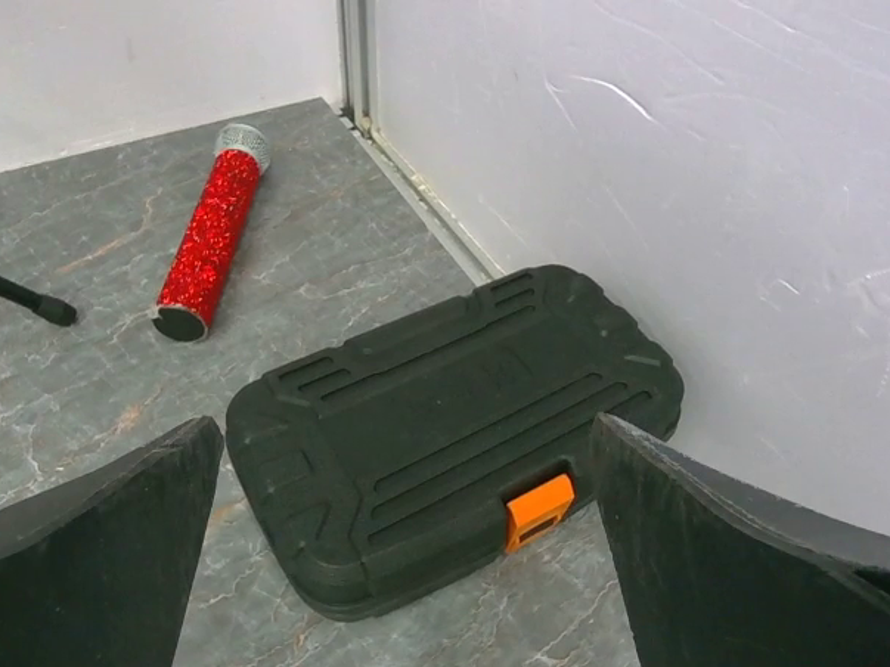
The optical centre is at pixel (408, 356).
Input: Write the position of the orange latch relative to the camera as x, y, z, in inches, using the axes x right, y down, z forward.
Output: (2.5, 2.9, 12.2)
